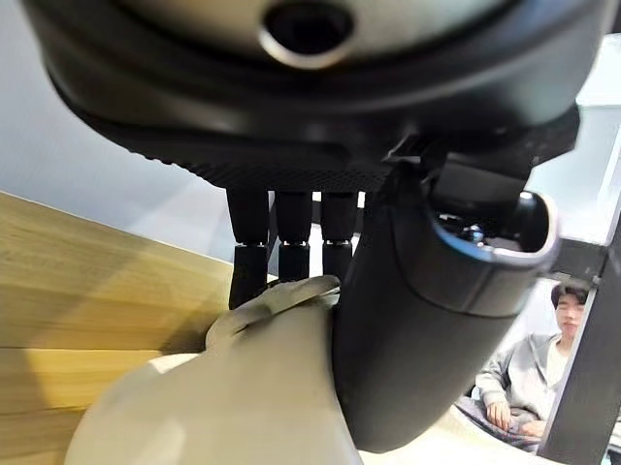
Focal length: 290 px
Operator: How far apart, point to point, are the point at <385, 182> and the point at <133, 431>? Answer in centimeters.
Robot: 9.6 centimeters
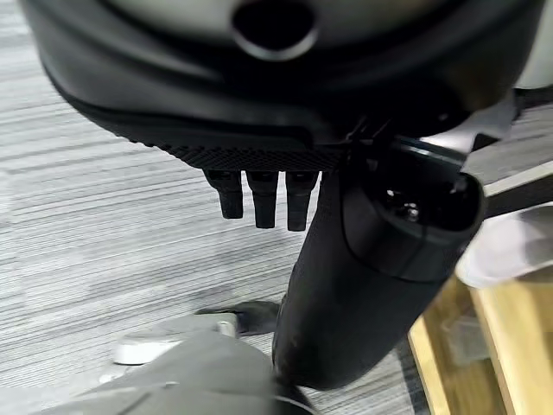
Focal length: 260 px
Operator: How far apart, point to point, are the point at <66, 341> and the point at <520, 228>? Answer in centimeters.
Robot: 75.0 centimeters
